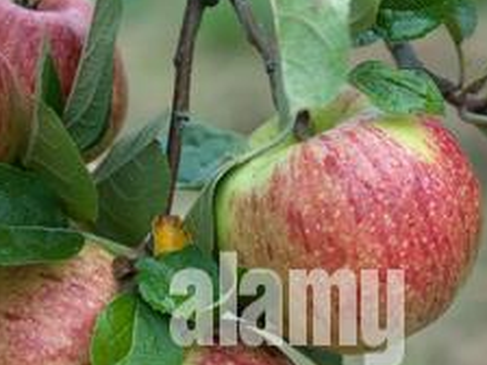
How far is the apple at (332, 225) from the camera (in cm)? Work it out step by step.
Edge pixels: (223, 180), (472, 267)
Real span ≈ 7.4 cm
Span in the image = sqrt((472 - 223)^2 + (267 - 180)^2) = 264 px
Focal length ≈ 2920 px
Depth = focal length * real span / span in the image = 2920 * 7.4 / 264 = 81.8 cm
